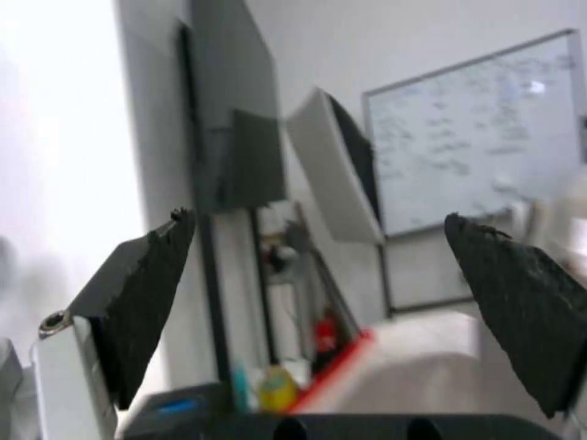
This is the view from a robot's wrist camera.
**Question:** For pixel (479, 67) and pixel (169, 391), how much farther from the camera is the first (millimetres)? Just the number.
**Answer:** 1767

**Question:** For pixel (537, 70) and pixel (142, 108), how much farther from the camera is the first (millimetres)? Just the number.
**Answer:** 1652

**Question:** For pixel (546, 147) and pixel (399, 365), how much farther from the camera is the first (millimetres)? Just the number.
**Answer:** 2230

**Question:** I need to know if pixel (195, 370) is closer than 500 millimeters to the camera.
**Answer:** no

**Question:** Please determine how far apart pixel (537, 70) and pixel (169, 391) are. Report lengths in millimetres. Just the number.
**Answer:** 3137

